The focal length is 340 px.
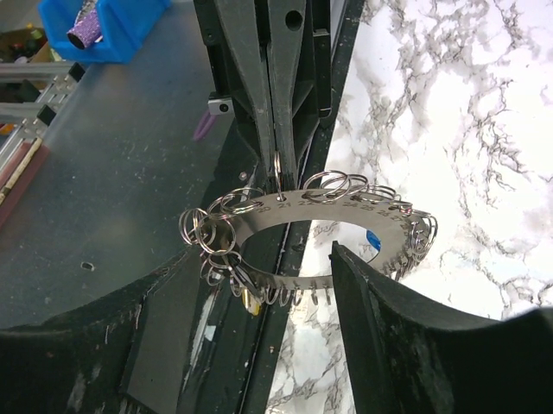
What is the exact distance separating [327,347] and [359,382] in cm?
25.3

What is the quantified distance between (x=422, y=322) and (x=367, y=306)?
27 mm

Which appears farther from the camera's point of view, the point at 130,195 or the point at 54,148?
the point at 54,148

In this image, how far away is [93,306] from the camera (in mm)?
86

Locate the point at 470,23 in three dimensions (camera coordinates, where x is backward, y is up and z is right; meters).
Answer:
(-0.511, 0.283, 0.292)

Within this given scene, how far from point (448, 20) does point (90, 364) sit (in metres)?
0.640

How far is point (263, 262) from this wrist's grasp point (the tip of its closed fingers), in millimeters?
259

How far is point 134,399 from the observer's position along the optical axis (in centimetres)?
8.3

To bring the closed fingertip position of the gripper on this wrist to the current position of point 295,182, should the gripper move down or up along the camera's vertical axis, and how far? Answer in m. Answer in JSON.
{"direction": "up", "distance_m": 0.032}

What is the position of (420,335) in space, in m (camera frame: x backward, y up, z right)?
(-0.059, -0.022, 0.025)

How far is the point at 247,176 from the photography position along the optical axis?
46.6 centimetres

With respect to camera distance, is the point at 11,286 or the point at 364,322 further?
the point at 11,286

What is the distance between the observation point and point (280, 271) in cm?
39.7

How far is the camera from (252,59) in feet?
0.521

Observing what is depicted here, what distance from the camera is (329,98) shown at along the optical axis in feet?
0.691

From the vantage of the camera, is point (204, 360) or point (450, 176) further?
point (450, 176)

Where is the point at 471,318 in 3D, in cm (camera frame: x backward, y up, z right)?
(-7.3, -2.4, 4.2)

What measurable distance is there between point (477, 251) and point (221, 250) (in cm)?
29.7

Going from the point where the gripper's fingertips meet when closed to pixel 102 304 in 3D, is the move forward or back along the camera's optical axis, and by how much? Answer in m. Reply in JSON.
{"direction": "back", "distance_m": 0.062}

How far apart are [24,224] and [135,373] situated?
1.876 feet

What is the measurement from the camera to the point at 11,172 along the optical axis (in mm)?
536

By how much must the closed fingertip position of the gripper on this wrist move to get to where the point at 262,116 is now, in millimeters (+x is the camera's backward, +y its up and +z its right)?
(-8, 62, -2)

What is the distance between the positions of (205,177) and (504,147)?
1.261ft

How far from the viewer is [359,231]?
394 mm

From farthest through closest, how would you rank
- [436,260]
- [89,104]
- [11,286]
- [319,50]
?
[89,104] → [11,286] → [436,260] → [319,50]

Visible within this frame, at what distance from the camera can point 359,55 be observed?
1.754 ft

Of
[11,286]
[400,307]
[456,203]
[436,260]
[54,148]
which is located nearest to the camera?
[400,307]
